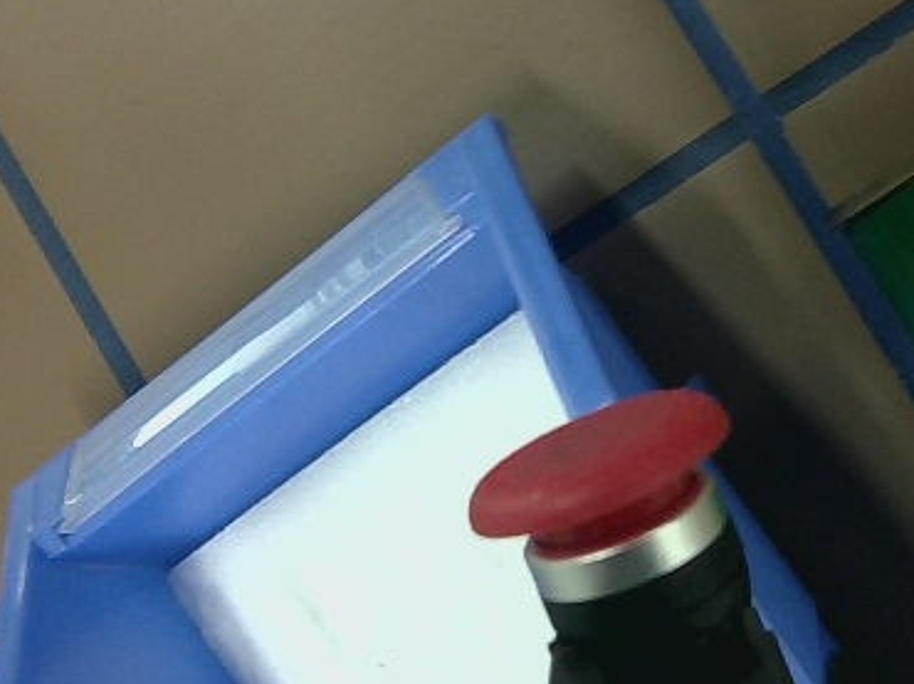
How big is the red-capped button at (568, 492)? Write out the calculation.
Real size ≈ 3.8 cm
Endpoints: (474, 530), (726, 429)
Size in pixels = √((726 − 474)² + (530 − 429)²) = 271 px
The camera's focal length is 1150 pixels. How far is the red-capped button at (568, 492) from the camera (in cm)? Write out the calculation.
Distance = focal length × real size ÷ size in pixels = 1150 × 3.8 ÷ 271 = 16.1 cm
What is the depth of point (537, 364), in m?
0.367
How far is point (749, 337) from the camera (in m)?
0.381
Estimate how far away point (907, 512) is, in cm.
37.6
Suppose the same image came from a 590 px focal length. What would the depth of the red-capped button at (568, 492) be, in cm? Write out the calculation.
Distance = focal length × real size ÷ size in pixels = 590 × 3.8 ÷ 271 = 8.3 cm
